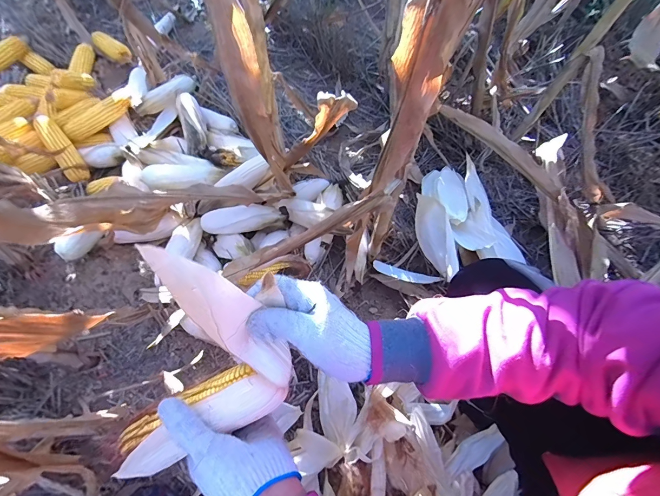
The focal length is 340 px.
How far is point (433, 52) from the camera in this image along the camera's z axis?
0.323 m

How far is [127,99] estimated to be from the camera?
0.949m

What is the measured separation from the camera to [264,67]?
0.604 metres

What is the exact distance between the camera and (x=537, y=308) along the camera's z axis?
0.313m

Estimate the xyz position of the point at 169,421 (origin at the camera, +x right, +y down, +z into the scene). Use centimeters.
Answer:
(-14.7, 15.8, 30.8)

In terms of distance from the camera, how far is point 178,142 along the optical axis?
0.912 m

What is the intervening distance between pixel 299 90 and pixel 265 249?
66.2 centimetres

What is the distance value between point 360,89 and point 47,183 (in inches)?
36.50

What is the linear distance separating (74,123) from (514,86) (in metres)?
1.288

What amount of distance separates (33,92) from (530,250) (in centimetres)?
151.2

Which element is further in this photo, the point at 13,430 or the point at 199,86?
the point at 199,86

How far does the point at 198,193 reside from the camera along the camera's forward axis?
753 millimetres

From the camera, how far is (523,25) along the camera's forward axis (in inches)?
41.94

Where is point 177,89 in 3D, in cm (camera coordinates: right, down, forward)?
(-45.7, -47.6, 101.4)

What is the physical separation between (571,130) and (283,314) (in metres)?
1.167

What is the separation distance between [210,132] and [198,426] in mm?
845

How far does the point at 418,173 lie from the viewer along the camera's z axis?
0.929 meters

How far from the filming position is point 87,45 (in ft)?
3.520

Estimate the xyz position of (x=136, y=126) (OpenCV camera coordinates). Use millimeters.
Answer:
(-572, -358, 1000)

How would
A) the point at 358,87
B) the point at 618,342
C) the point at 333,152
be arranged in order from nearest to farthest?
the point at 618,342 < the point at 333,152 < the point at 358,87

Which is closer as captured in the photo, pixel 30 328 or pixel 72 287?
pixel 30 328

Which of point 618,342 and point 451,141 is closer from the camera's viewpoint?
point 618,342

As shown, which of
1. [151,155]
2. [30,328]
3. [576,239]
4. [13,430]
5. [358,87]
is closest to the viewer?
[13,430]
